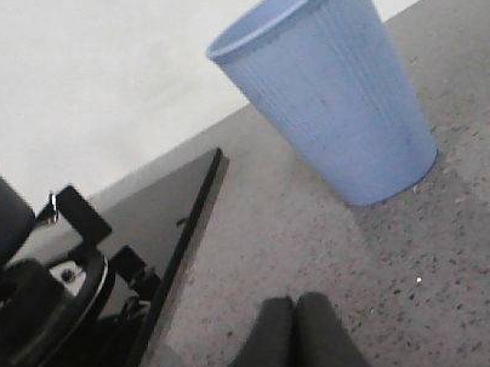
Seen from the wrist camera, the pale blue ribbed cup at pixel 311,55 sits off the gripper axis vertically, at 31 mm up.
The pale blue ribbed cup at pixel 311,55 lies ahead of the gripper tips, along the gripper axis, by 155 mm.
